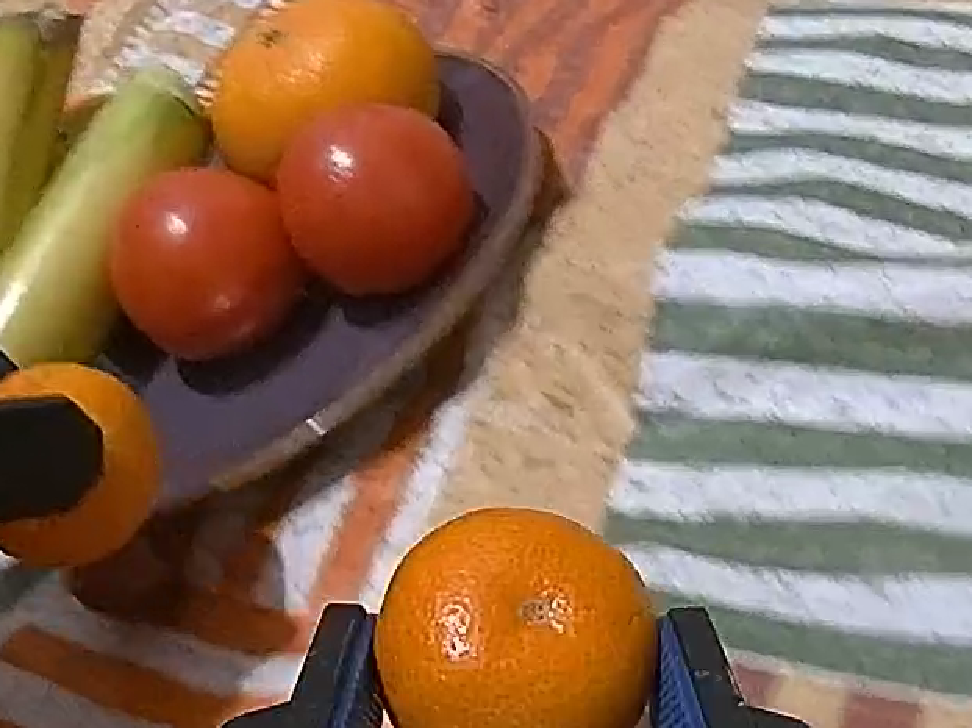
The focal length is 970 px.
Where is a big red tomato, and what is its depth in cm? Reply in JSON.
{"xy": [374, 183], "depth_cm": 21.1}
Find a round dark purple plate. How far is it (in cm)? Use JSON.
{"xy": [235, 416], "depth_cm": 22.8}
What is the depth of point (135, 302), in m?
0.220
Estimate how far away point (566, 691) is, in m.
0.101
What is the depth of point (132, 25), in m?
0.418
